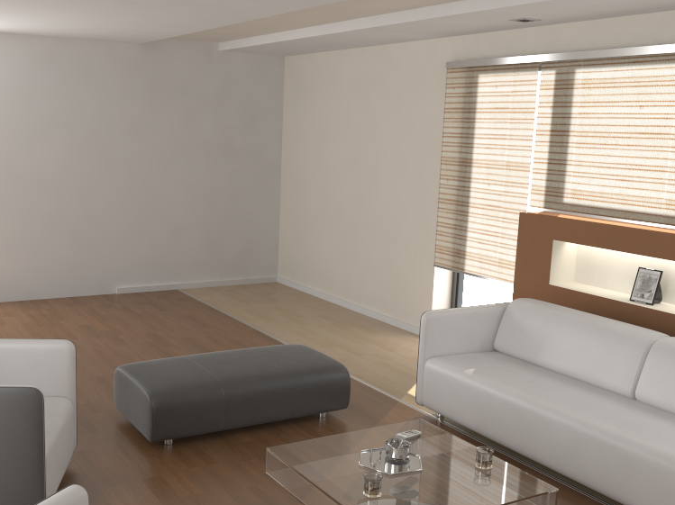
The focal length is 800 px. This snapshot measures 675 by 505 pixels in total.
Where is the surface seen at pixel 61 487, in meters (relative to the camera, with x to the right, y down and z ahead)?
(-1.33, 1.13, 3.76)

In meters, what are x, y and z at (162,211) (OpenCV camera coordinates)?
(-1.82, -0.43, 8.24)

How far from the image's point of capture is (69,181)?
767 cm

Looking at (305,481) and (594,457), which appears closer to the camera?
(305,481)

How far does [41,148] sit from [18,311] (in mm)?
1570

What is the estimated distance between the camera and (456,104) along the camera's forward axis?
6482 millimetres

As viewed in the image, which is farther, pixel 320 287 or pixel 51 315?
pixel 320 287

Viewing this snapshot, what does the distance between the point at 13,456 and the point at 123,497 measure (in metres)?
0.65

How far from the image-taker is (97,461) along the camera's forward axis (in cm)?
407

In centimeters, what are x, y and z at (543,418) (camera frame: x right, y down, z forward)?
(106, 85, 416)

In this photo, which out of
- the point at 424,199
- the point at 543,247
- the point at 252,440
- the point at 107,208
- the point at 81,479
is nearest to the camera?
the point at 81,479

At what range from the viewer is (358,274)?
306 inches

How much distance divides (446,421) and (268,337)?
7.17ft

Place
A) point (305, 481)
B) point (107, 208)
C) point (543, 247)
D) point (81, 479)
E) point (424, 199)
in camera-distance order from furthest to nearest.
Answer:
point (107, 208) → point (424, 199) → point (543, 247) → point (81, 479) → point (305, 481)

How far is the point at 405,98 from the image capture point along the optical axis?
7052 millimetres

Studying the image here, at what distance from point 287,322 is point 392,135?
1935 millimetres

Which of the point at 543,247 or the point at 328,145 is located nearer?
the point at 543,247

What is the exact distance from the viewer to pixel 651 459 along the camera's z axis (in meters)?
3.65

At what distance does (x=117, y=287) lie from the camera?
26.6 feet

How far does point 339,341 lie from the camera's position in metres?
6.67

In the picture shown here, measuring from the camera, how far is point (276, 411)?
4583mm

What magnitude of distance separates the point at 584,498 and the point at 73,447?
8.36ft

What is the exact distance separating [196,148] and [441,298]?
314cm
